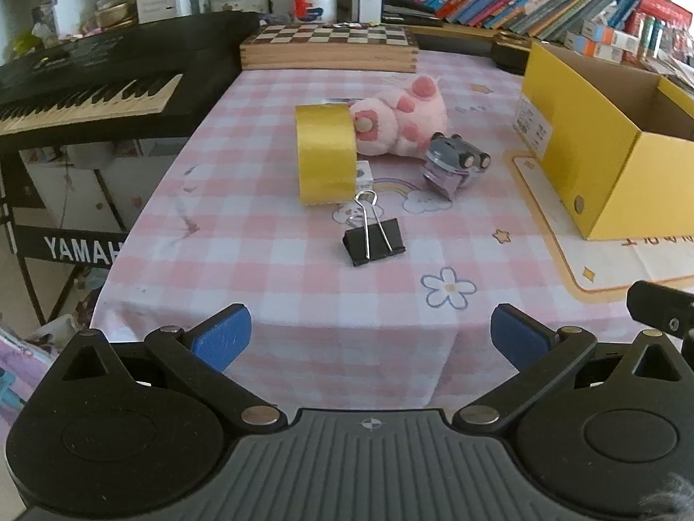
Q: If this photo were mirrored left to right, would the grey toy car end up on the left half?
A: Yes
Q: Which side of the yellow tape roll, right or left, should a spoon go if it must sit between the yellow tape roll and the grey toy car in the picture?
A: Right
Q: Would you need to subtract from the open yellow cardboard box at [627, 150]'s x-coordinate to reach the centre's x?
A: Yes
